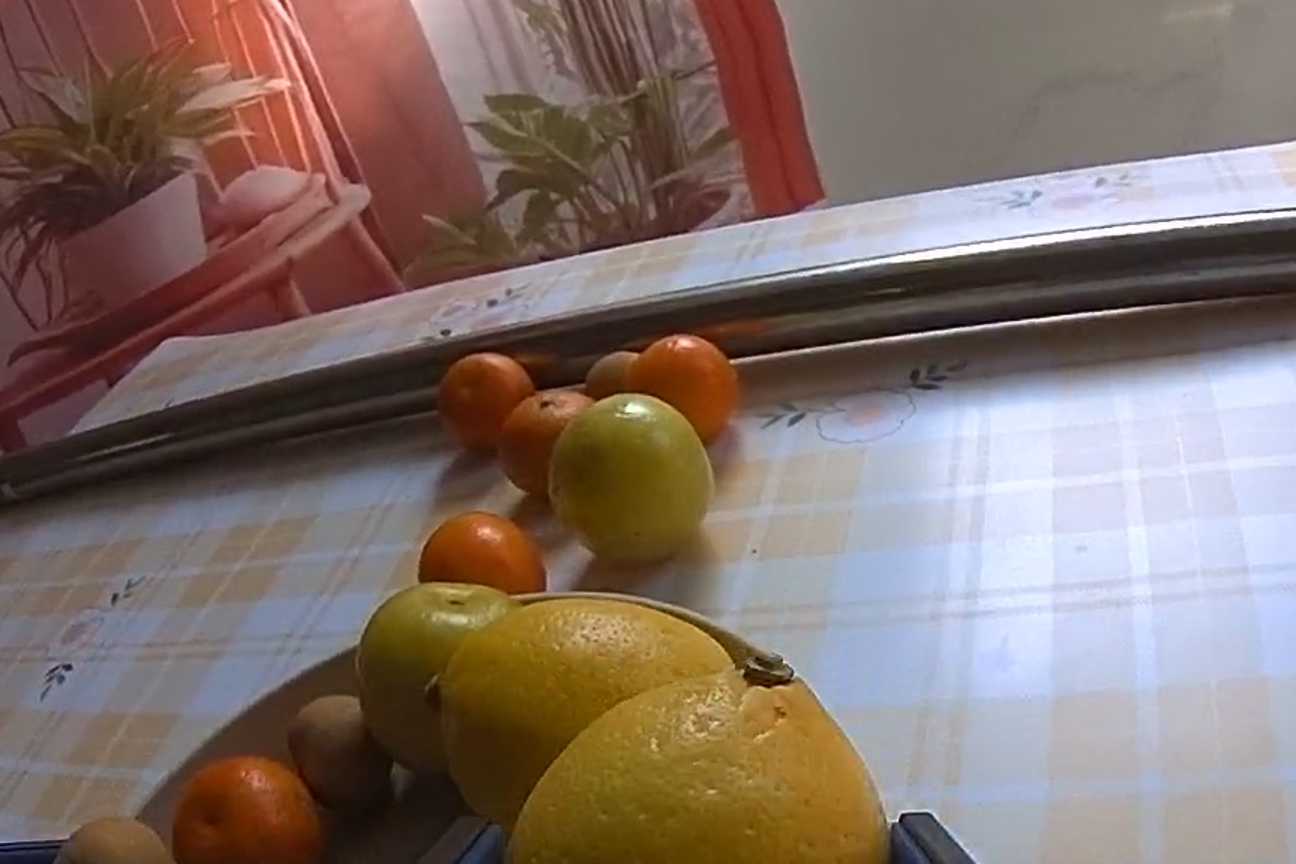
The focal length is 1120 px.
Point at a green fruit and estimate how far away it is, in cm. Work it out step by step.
Location: (626, 473)
Endpoints: (573, 419), (690, 536)
Apparent span = sqrt((690 - 573)^2 + (536 - 419)^2) = 165 px
Real span ≈ 4.5 cm
Depth = focal length * real span / apparent span = 1120 * 4.5 / 165 = 30.5 cm
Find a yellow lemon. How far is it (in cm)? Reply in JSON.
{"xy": [701, 858], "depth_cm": 11.9}
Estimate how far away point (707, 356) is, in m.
0.348
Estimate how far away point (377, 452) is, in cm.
43.3
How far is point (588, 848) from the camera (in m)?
0.122
